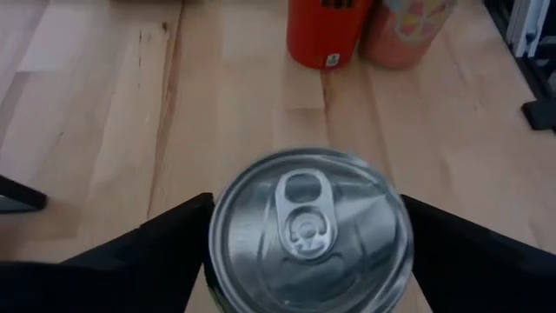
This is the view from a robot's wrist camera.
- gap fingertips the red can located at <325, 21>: 16.2cm
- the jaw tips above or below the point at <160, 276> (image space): above
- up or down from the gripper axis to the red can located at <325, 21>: up
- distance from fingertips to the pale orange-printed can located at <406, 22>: 18.7cm
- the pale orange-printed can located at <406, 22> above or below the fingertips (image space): above
